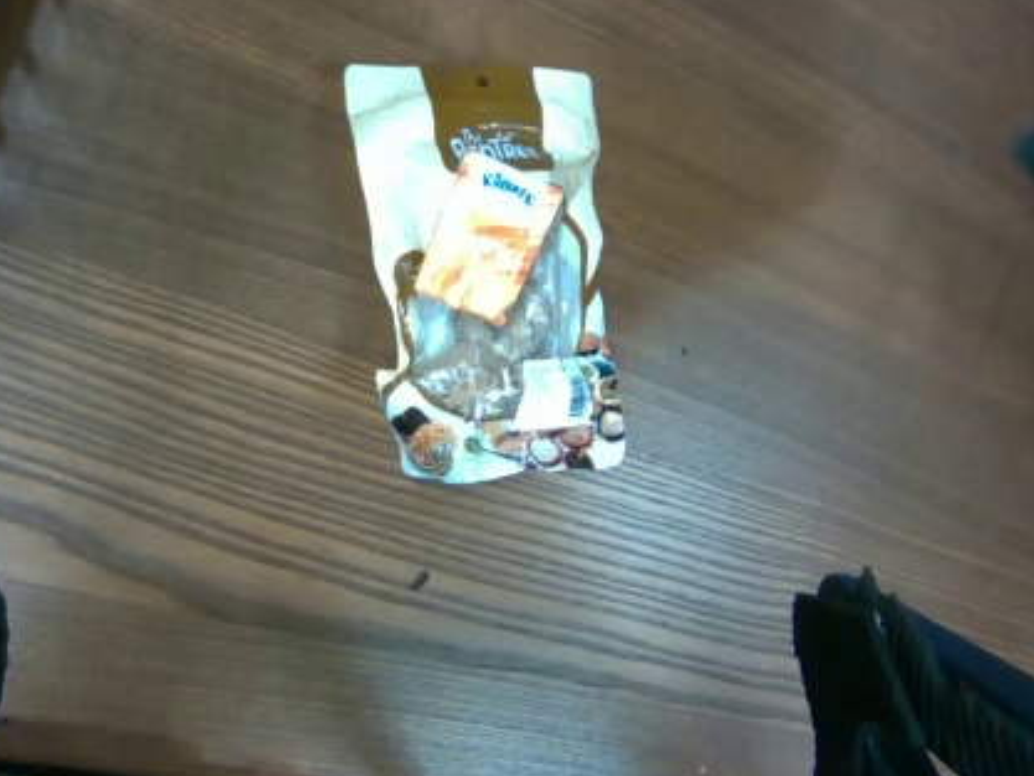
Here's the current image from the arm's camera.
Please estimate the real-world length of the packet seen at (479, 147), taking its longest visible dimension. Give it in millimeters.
Approx. 221 mm
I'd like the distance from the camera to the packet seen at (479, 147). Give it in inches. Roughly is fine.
Approx. 17 in
